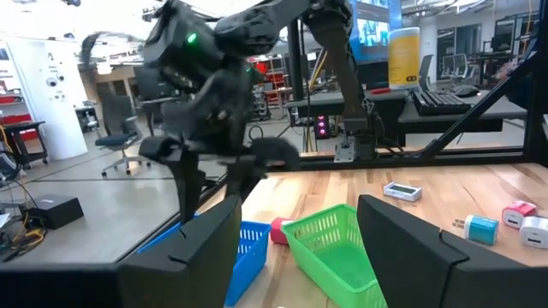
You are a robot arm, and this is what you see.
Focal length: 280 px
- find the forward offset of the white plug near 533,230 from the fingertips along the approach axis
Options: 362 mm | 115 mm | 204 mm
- 204 mm
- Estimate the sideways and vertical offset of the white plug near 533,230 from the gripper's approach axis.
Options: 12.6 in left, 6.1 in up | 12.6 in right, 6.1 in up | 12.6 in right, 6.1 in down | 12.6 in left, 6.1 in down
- 12.6 in right, 6.1 in down
